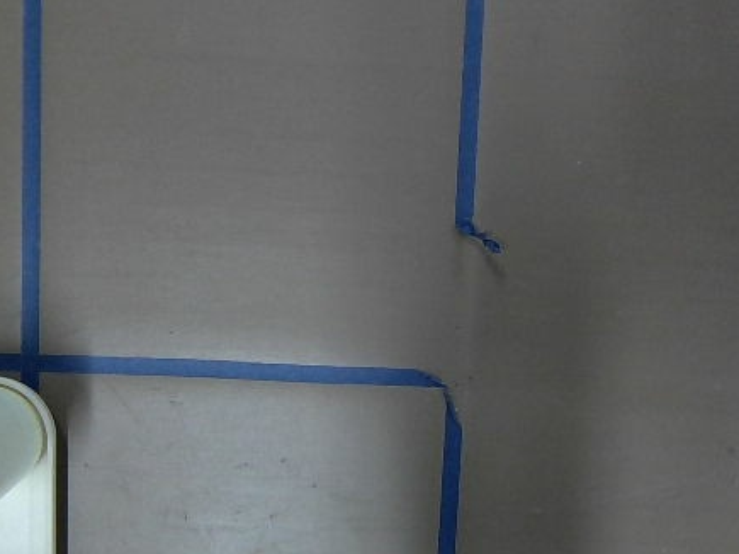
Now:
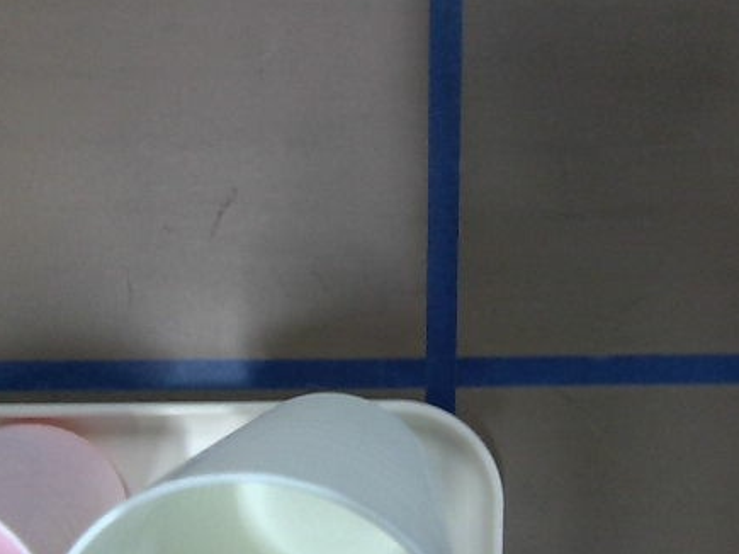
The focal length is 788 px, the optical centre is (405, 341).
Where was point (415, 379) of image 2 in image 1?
[16, 366]
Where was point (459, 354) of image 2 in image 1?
[41, 349]
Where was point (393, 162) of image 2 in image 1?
[2, 241]
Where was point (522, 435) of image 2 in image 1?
[79, 403]
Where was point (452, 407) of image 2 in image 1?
[36, 386]
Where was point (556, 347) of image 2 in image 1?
[98, 351]
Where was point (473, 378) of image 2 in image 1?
[52, 366]
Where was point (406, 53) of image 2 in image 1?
[9, 182]
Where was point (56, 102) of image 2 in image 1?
out of view
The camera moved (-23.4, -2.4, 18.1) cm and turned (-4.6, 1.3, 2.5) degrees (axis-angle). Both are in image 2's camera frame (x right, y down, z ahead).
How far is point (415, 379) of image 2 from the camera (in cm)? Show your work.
Same point in image 1: (16, 366)
Lens distortion: small
Without the rotation = (16, 366) rotated by (4.6, -1.3, -2.5) degrees = (-6, 320)
Parallax in x = -6 - 415 = -421 px
Pixels from centre = -6 - 405 = -411 px
Depth = (focal length · move right - pixels from centre · move ahead) / parallax = (788 · (-23.4) - (-411) · 18.1) / (-421) = (-18439.2 - (-7439.1)) / (-421) = -11000.1 / (-421) = 26.1 cm
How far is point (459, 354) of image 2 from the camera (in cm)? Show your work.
Same point in image 1: (41, 349)
Lens distortion: small
Without the rotation = (41, 349) rotated by (4.6, -1.3, -2.5) degrees = (18, 302)
Parallax in x = 18 - 459 = -441 px
Pixels from centre = 18 - 405 = -387 px
Depth = (focal length · move right - pixels from centre · move ahead) / parallax = (788 · (-23.4) - (-387) · 18.1) / (-441) = (-18439.2 - (-7004.7)) / (-441) = -11434.5 / (-441) = 25.9 cm
